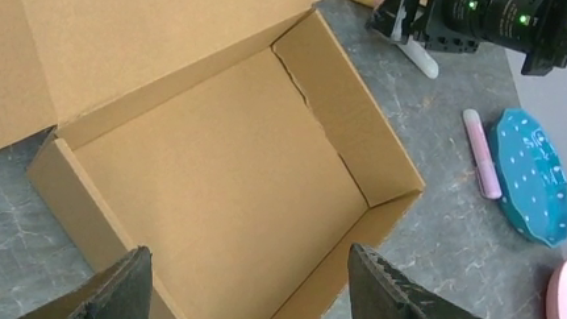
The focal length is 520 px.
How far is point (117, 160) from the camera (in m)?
0.347
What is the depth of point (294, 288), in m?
0.411
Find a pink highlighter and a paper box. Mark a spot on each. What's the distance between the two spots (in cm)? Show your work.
Pink highlighter: at (486, 169), depth ≈ 63.7 cm
Paper box: at (125, 11), depth ≈ 27.7 cm
Difference in the image plane ≈ 36.3 cm
Depth difference = 63.7 − 27.7 = 36.0 cm
Straight-line distance = √(difference in the image plane² + depth difference²) = √(36.3² + 36.0²) = 51.1 cm
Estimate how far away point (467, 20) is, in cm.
45.7
